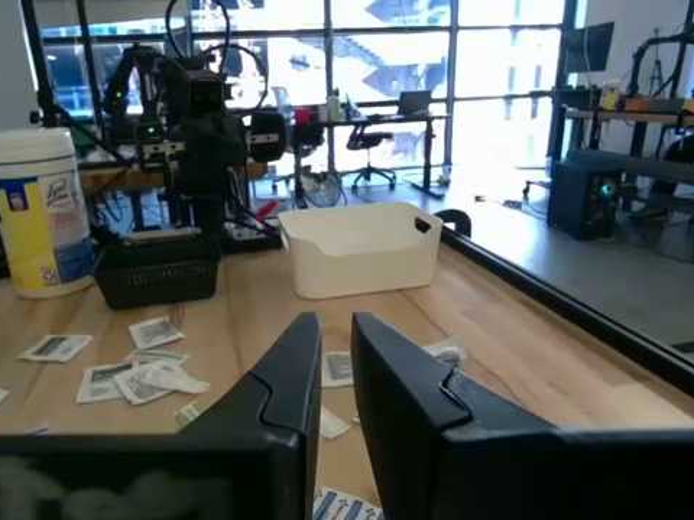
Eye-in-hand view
The range from the camera to the point at (603, 234) is 10.5 ft.
The range from the camera to the point at (433, 221) is 2.1 ft.
The range from the camera to the point at (474, 136) is 14.0 ft.
The range from the camera to the point at (631, 220) is 11.4 ft.
The range from the camera to the point at (557, 139) is 13.0 ft.
The range from the camera to the point at (153, 384) is 1.3 ft.
The point at (493, 234) is at a depth of 11.1 ft.
